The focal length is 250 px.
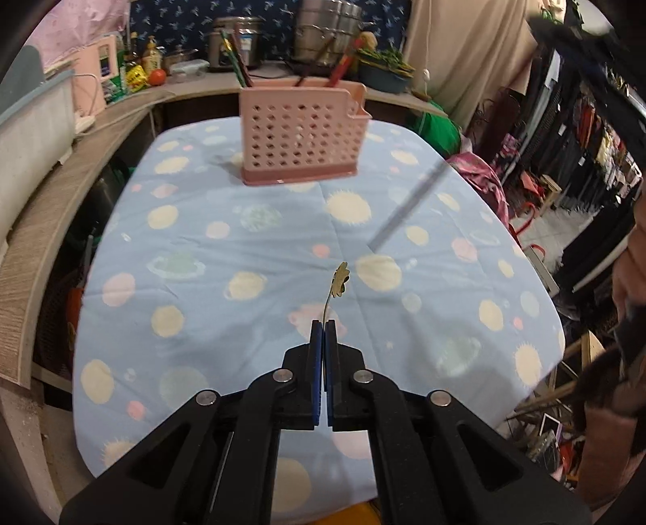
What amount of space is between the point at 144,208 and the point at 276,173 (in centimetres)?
20.3

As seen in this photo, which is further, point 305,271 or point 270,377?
point 305,271

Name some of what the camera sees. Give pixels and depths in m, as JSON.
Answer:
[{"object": "blue planet-print cloth", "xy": [242, 242], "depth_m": 0.273}, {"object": "pink perforated utensil basket", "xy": [301, 135], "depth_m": 0.304}]

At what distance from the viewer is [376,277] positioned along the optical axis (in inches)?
10.71

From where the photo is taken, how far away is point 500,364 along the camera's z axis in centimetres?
22.0

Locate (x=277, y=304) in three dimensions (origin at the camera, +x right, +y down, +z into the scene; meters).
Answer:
(-0.044, 0.041, 0.235)

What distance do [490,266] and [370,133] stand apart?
39.9cm

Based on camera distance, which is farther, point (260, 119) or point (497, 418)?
point (260, 119)

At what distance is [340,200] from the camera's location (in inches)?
13.42

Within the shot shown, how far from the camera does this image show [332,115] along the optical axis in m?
0.287

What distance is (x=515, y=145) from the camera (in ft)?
3.414

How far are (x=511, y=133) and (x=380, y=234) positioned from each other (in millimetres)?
1499

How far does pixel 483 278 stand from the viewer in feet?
0.970

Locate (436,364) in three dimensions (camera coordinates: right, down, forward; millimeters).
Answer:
(113, 103, 217)

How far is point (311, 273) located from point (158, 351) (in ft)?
0.579

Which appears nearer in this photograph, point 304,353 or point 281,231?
point 304,353

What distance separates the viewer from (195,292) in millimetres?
226

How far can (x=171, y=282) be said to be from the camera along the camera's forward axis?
0.227m
